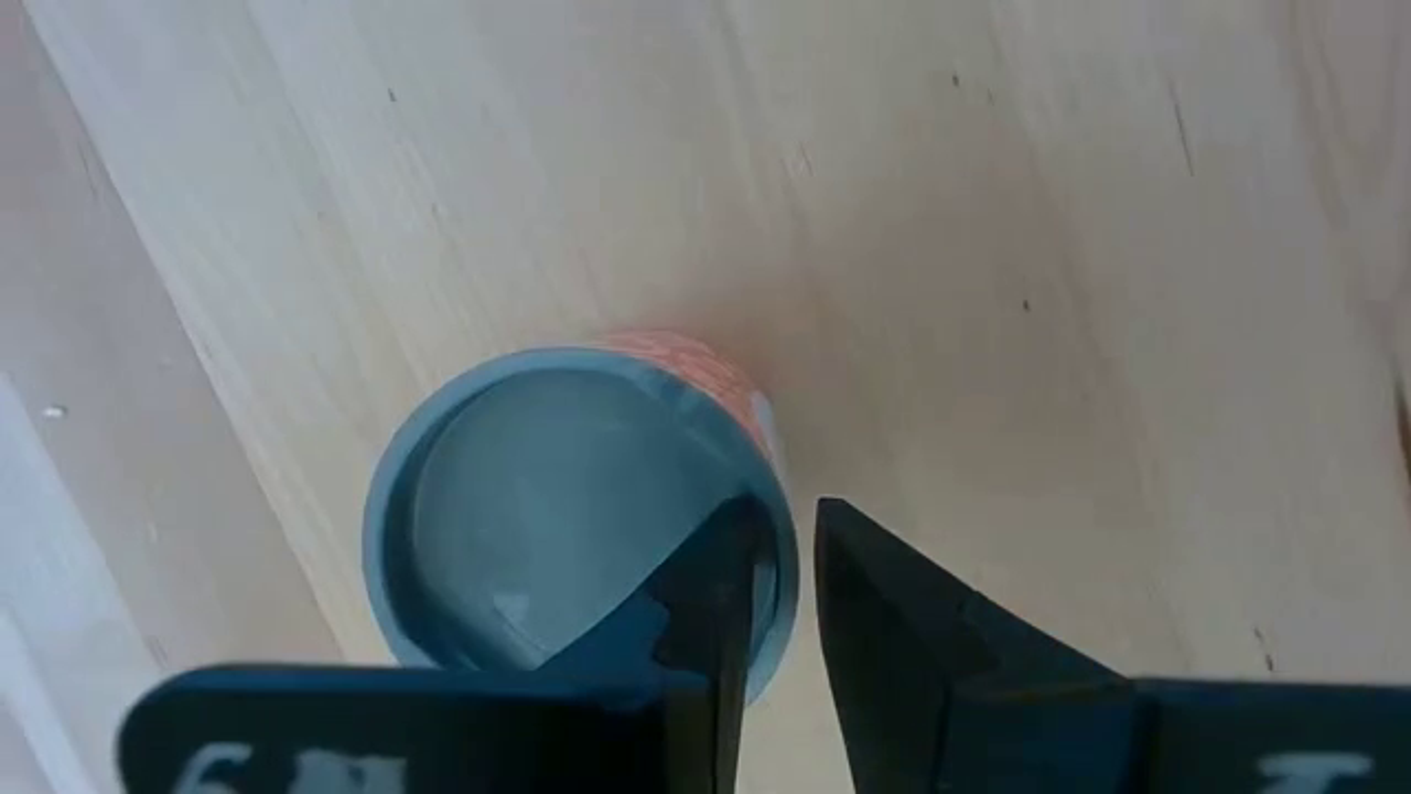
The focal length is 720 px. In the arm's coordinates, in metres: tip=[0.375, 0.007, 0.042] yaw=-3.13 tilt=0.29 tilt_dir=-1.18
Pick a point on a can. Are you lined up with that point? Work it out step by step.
Can: at (530, 508)
Going straight down, the gripper lands at: (782, 479)
Offset right in the image: about -0.042 m
Offset up in the image: about 0.000 m
Image right, in the arm's axes = (cos(yaw), sin(yaw)) = (cos(-3.13), sin(-3.13)) = (-1.000, -0.012)
Image up, in the arm's axes = (-sin(yaw), cos(yaw)) = (0.012, -1.000)
Move = offset right * image right + offset up * image up = -0.042 * (-1.000, -0.012) + 0.000 * (0.012, -1.000) = (0.042, 0.001) m
Goal = tip + move = (0.375, 0.007) + (0.042, 0.001) = (0.417, 0.008) m
Distance to move = sqrt(0.042^2 + 0.001^2) = 0.042 m
Lined up (within 0.02 m)? 0.042 >= 0.02, so no
